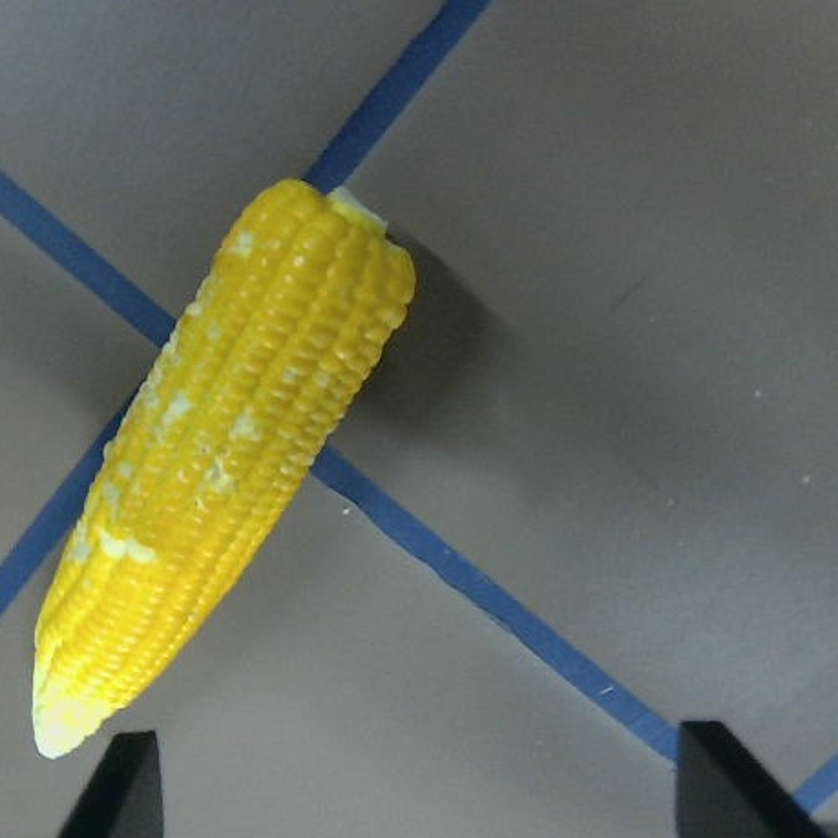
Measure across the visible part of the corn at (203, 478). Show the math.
Physical size ~ 4.8 cm
Endpoints: (119, 427), (275, 523)
Size in the image = sqrt((275 - 119)**2 + (523 - 427)**2) = 183 px
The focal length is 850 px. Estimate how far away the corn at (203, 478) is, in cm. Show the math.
Distance = focal length * physical size / size in the image = 850 * 4.8 / 183 = 22.3 cm
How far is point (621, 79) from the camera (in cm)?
22.5
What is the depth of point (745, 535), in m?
0.252
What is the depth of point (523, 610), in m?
0.262
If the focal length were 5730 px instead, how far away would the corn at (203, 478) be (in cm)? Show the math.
Distance = focal length * physical size / size in the image = 5730 * 4.8 / 183 = 150.3 cm
